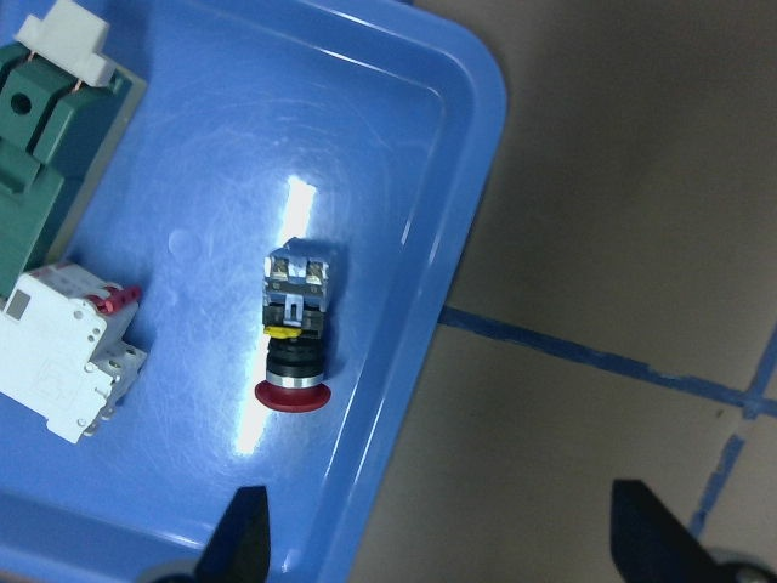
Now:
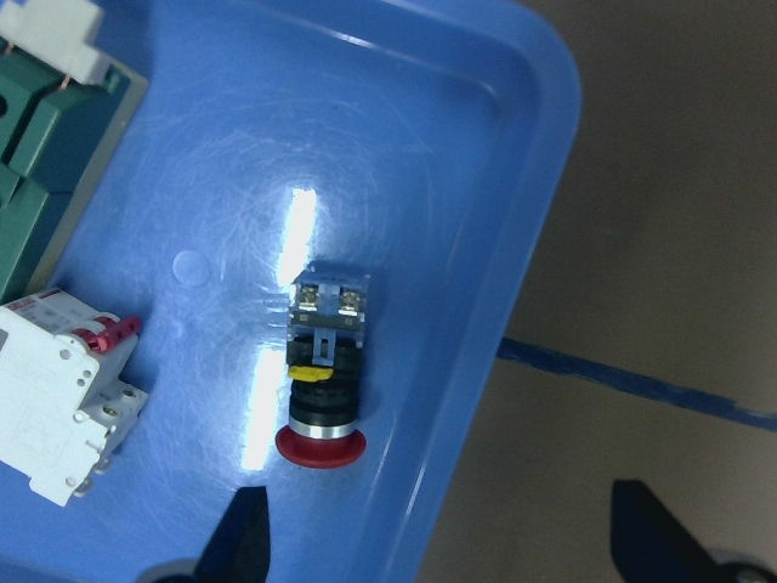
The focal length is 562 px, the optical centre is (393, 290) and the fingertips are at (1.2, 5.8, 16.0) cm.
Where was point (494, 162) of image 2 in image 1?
[439, 156]
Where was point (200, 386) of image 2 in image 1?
[192, 347]
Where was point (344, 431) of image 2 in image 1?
[312, 382]
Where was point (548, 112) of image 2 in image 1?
[479, 115]
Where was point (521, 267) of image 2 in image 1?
[458, 247]
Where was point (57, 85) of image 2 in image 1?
[71, 87]
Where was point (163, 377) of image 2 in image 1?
[160, 338]
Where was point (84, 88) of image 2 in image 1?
[93, 89]
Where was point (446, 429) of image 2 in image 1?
[397, 382]
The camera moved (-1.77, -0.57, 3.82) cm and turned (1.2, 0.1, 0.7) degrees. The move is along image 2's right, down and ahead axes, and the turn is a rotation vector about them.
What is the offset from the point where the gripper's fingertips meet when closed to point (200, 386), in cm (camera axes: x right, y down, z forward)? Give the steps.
Same point in image 1: (192, 347)
Lens distortion: small
With the camera's turn undone = (192, 347) rotated by (-1.2, -0.1, -0.7) degrees = (191, 361)
Disparity in y = 361 - 386 = -25 px
Pixels from centre = 361 - 290 = 71 px
Depth = (focal length * move down - pixels from centre * move ahead) / disparity = (562 * (-0.57) - 71 * 3.82) / (-25) = (-320.34 - 271.22) / (-25) = -591.56 / (-25) = 23.7 cm
Right of the camera = (x - centre x) * depth / focal length = (200 - 393) * 23.7 / 562 = -8.1 cm
Down from the camera = (y - centre y) * depth / focal length = (386 - 290) * 23.7 / 562 = 4.0 cm
Offset = (right, down, depth) - fingertips = (-8.1, 4.0, 23.7) - (1.2, 5.8, 16.0) = (-9.3, -1.8, 7.7) cm
If I closed now, would that point be between the fingertips? no
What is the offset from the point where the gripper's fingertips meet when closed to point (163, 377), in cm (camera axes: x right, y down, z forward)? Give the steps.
Same point in image 1: (160, 338)
Lens distortion: small
With the camera's turn undone = (160, 338) rotated by (-1.2, -0.1, -0.7) degrees = (159, 353)
Disparity in y = 353 - 377 = -24 px
Pixels from centre = 353 - 290 = 63 px
Depth = (focal length * move down - pixels from centre * move ahead) / disparity = (562 * (-0.57) - 63 * 3.82) / (-24) = (-320.34 - 240.66) / (-24) = -561 / (-24) = 23.4 cm
Right of the camera = (x - centre x) * depth / focal length = (163 - 393) * 23.4 / 562 = -9.6 cm
Down from the camera = (y - centre y) * depth / focal length = (377 - 290) * 23.4 / 562 = 3.6 cm
Offset = (right, down, depth) - fingertips = (-9.6, 3.6, 23.4) - (1.2, 5.8, 16.0) = (-10.8, -2.2, 7.4) cm
If I closed now, would that point be between the fingertips? no
